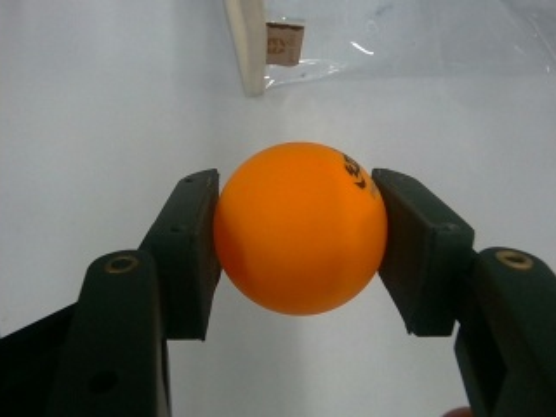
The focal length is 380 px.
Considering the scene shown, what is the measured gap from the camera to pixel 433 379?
19.9 cm

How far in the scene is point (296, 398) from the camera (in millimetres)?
201

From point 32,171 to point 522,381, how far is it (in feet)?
0.845

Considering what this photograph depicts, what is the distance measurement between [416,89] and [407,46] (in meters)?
0.028

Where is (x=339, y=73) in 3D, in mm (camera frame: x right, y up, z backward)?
(37, 81, -227)

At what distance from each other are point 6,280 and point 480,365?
0.247 metres

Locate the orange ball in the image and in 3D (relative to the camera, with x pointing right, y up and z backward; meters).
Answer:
[299,228], at (0.005, -0.004, -0.081)

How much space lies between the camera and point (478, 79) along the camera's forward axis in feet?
0.730

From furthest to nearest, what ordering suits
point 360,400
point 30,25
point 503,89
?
point 30,25, point 503,89, point 360,400

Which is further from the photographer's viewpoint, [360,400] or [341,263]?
[360,400]

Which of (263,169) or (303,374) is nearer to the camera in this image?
(263,169)

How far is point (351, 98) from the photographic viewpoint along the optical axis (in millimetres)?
224

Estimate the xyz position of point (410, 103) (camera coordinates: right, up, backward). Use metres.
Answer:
(0.077, 0.061, -0.222)

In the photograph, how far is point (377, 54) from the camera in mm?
227

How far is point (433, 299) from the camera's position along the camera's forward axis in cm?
8.0

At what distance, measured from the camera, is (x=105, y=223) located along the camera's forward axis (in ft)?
0.719

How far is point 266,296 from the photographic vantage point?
86 millimetres

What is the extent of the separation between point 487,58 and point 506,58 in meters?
0.011
